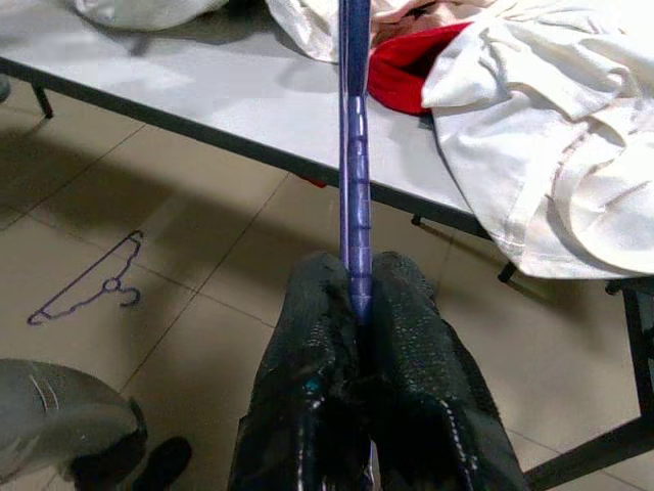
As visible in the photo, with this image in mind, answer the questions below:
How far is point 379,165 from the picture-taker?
11.36 inches

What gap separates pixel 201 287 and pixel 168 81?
780mm

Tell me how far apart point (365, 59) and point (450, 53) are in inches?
9.08

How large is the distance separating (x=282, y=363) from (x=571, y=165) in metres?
0.24

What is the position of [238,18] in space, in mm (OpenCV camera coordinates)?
(-93, -229, 417)

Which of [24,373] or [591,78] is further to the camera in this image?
[24,373]

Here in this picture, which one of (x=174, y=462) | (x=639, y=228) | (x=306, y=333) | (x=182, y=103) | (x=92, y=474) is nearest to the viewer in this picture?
(x=306, y=333)

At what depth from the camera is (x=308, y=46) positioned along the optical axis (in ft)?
1.25

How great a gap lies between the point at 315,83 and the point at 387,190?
13.9 centimetres

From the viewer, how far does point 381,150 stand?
30.0 centimetres

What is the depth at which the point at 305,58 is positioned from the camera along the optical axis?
1.250 feet

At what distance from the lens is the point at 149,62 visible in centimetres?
34.2

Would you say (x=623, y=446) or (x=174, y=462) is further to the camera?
(x=174, y=462)

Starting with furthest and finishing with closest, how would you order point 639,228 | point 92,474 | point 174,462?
point 174,462 → point 92,474 → point 639,228

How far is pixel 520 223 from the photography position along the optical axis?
24.3cm

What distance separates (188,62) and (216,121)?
0.09 meters

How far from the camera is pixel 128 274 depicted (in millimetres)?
1058

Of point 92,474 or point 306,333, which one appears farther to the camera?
point 92,474

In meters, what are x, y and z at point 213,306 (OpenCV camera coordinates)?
(-0.287, 0.161, 1.011)

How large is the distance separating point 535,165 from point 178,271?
38.73 inches

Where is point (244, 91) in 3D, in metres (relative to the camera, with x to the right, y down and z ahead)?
(-0.068, -0.122, 0.331)

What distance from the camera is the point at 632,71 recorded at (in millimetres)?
244

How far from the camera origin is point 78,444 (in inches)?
15.91
